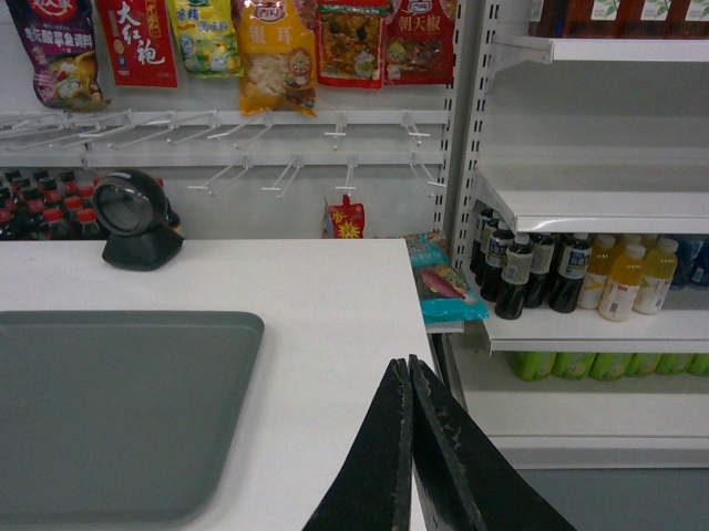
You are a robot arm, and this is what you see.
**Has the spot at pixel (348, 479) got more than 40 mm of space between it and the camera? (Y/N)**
Y

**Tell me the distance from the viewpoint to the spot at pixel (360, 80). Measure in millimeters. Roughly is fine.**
976 mm

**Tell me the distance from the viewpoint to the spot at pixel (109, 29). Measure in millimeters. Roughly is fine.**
912 mm

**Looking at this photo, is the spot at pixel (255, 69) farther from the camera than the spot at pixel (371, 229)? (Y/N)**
N

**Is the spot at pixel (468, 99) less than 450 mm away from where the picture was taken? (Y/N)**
N

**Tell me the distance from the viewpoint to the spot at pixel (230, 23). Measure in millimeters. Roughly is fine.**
902 mm

